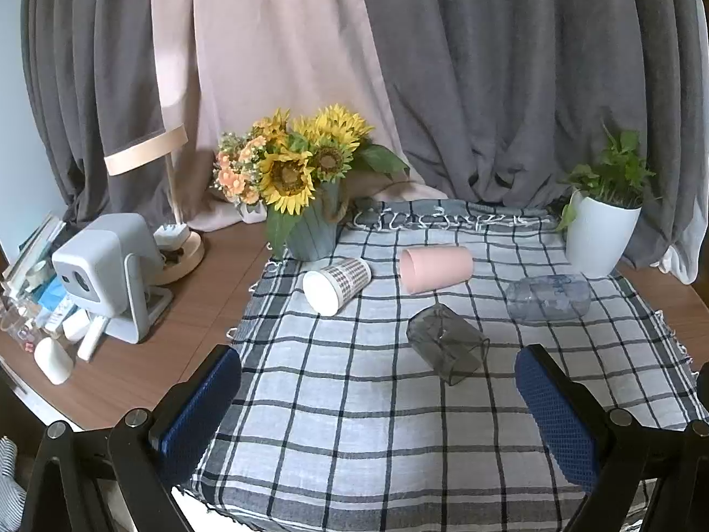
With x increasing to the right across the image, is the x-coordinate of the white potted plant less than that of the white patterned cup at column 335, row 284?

no

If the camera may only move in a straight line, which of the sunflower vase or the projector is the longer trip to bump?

the sunflower vase

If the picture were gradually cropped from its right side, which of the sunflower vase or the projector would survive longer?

the projector

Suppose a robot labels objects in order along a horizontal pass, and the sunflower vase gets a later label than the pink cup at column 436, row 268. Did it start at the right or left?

right

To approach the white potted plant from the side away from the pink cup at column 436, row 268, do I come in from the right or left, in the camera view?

right

